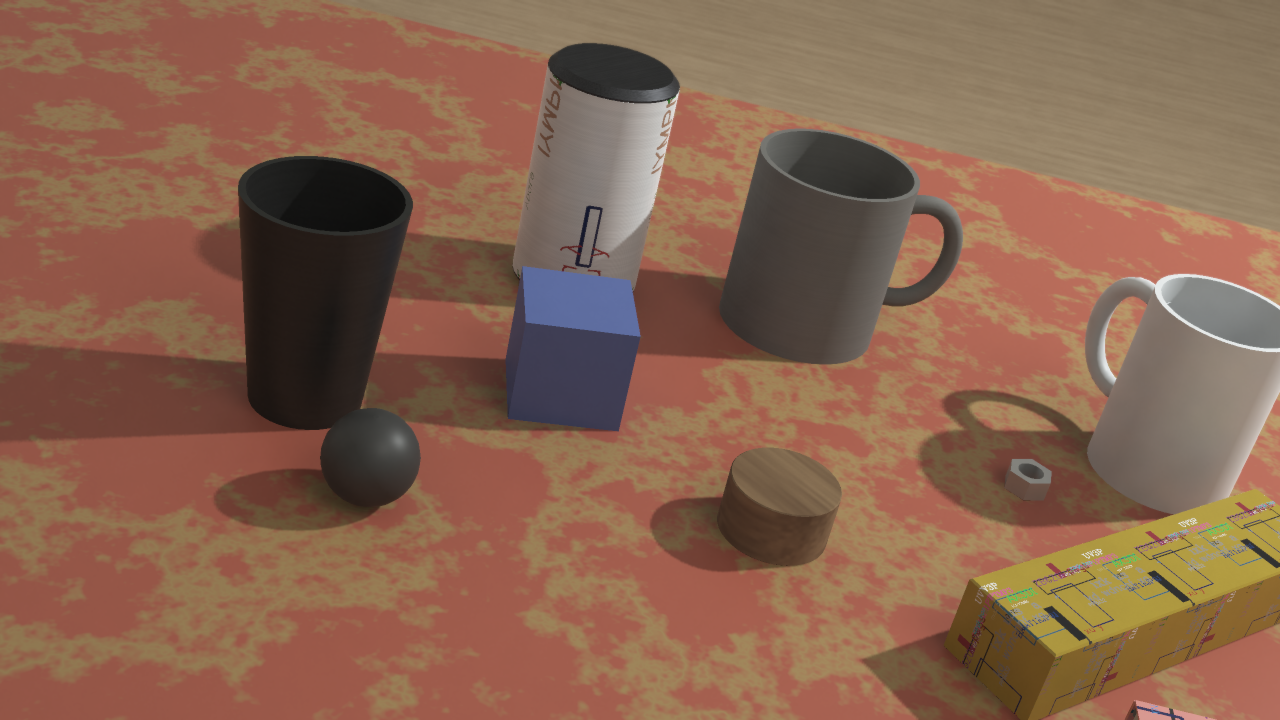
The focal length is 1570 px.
Input: how far past the mug near (826, 246) is the point at (634, 31), depth-wise
[m]
Output: 2.544
Input: what depth is the cylinder near (779, 506) at
[m]
Output: 0.647
Input: Report the point-to-point distance between the cylinder near (779, 506) and the mug near (826, 246). [m]
Output: 0.175
Input: I need the actual distance from the point at (1163, 386) to the point at (299, 132), not the on-screen one. [m]
Output: 0.505
